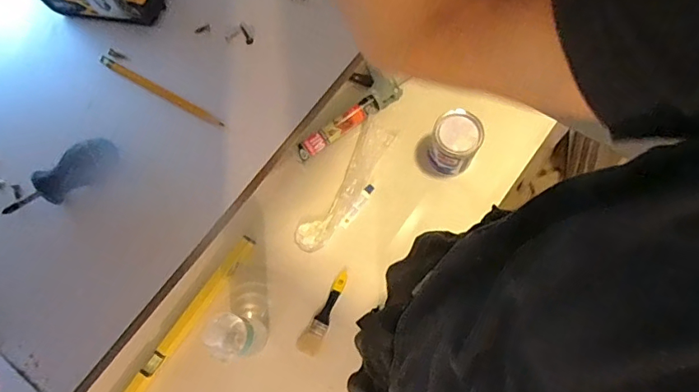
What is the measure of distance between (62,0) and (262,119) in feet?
0.679

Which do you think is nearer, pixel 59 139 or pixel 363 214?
pixel 59 139

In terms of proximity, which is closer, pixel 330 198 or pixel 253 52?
pixel 253 52

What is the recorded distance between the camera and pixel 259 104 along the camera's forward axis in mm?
443

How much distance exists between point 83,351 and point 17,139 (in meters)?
0.198

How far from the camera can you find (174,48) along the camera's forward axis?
444 mm

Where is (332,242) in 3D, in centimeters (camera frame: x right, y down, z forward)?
(-3.7, 10.1, 100.6)

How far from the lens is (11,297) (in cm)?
37.8

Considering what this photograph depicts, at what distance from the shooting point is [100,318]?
1.271ft

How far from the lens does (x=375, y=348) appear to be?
0.503 m

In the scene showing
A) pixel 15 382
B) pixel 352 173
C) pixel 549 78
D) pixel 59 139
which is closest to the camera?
pixel 549 78

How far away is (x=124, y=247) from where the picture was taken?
0.407 meters

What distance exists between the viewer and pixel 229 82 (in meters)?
0.444

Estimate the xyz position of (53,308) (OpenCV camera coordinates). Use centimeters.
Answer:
(-24.0, 9.2, 38.1)

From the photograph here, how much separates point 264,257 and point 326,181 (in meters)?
0.212

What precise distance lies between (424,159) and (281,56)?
2.040 ft

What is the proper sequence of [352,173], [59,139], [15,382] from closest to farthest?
[15,382]
[59,139]
[352,173]

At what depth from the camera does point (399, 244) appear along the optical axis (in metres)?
1.005

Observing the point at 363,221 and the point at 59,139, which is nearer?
the point at 59,139

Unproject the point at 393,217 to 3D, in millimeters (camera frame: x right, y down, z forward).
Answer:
(97, 47, 1018)

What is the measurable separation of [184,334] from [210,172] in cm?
63.3

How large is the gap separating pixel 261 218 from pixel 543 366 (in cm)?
82.9

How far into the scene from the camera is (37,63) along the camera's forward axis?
17.23 inches
